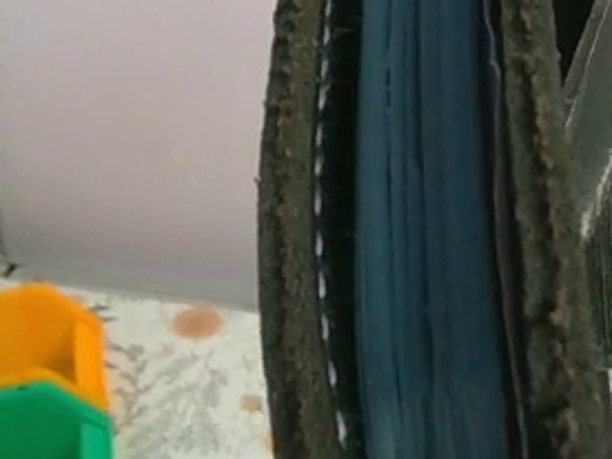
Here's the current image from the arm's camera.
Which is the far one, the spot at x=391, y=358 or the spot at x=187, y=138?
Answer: the spot at x=187, y=138
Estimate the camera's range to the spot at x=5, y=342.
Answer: 85.1 cm
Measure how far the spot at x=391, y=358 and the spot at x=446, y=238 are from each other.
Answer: 0.9 cm
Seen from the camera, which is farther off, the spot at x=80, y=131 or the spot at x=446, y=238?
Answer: the spot at x=80, y=131
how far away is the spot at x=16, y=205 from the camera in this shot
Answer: 102.2 cm
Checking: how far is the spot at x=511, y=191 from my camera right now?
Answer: 6.4 cm
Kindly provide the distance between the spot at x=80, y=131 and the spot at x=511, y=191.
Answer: 92.1 cm
